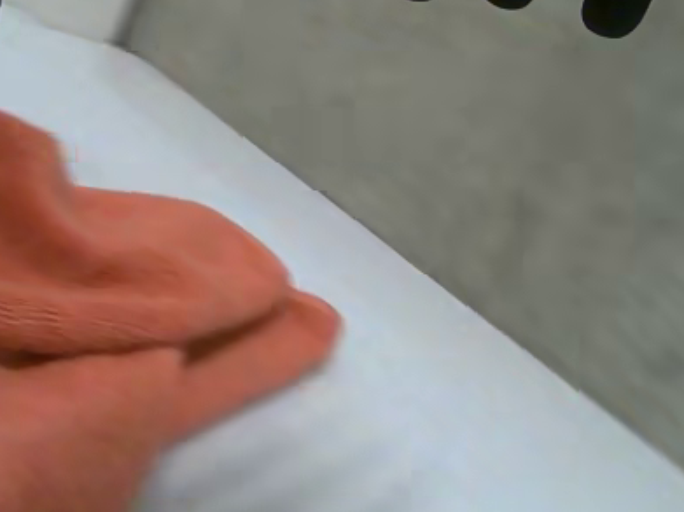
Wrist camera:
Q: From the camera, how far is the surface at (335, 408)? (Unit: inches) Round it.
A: around 16 in
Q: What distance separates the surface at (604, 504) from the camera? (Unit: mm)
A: around 468 mm
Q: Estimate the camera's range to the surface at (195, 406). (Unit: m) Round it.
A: around 0.33 m
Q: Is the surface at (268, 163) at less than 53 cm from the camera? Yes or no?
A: no
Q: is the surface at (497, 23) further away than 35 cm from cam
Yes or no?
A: yes
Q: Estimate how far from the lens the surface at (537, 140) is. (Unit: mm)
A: around 667 mm
